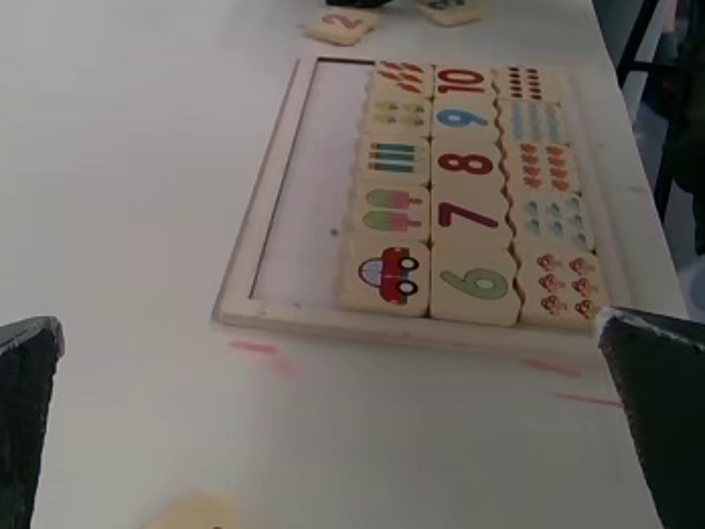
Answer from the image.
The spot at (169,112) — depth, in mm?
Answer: approximately 360 mm
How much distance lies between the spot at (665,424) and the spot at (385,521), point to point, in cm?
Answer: approximately 12.5 cm
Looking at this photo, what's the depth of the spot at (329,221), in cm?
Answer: approximately 29.5 cm
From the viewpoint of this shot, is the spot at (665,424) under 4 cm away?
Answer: no
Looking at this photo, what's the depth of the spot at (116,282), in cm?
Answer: approximately 26.8 cm
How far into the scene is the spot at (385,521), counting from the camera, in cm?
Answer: approximately 20.6 cm
